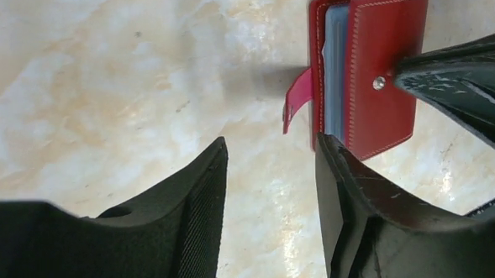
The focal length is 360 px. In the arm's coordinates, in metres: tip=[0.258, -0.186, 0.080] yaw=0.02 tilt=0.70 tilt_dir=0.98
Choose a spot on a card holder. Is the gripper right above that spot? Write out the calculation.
Card holder: pixel (387, 12)
Going straight down, the gripper lands at: (225, 97)
Error right in the image ≈ 0.093 m
Error up in the image ≈ 0.046 m
Image right, in the arm's axes = (cos(yaw), sin(yaw)) = (cos(0.02), sin(0.02)) = (1.000, 0.020)
Image up, in the arm's axes = (-sin(yaw), cos(yaw)) = (-0.020, 1.000)
Move = error right × image right + error up × image up = 0.093 × (1.000, 0.020) + 0.046 × (-0.020, 1.000) = (0.092, 0.048) m
Goal = tip + move = (0.258, -0.186) + (0.092, 0.048) = (0.350, -0.138) m
Length of the move = √(0.092² + 0.048²) = 0.104 m
Lined up (within 0.02 m)? 0.104 ≥ 0.02, so no
